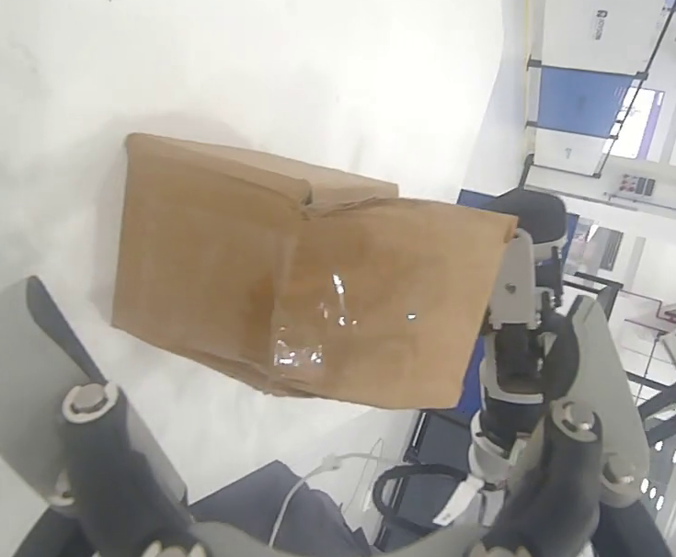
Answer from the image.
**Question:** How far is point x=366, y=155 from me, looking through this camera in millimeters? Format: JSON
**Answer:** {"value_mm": 356}

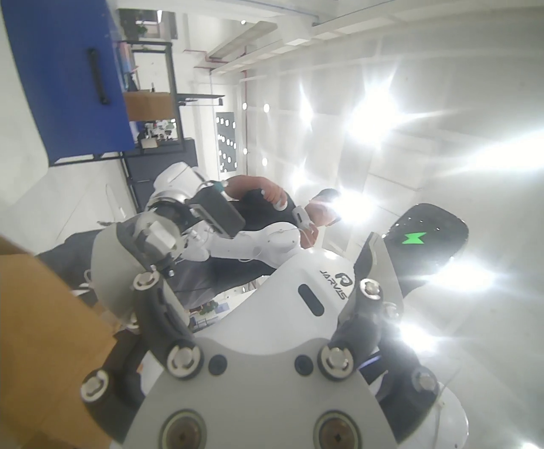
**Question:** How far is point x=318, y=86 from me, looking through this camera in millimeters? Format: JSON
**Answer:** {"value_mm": 4868}

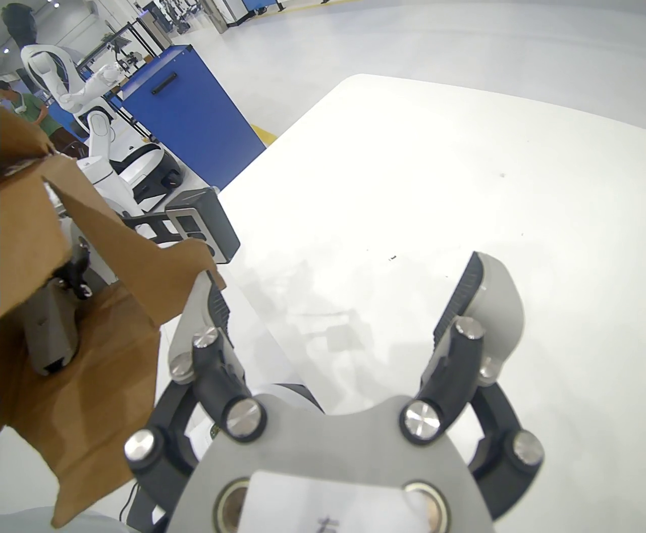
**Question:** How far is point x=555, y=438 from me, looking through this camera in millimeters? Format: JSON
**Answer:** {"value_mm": 206}

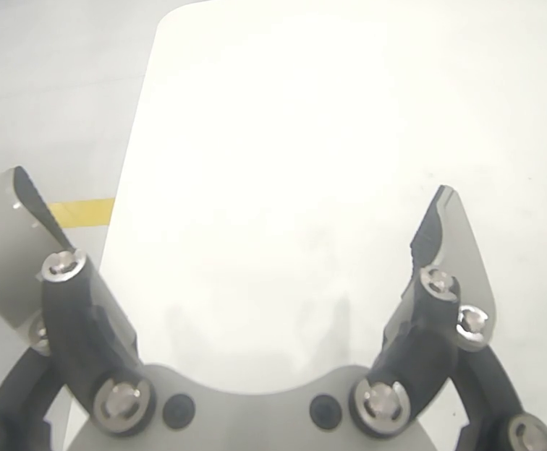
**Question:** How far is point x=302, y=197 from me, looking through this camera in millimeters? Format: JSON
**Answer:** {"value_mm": 317}

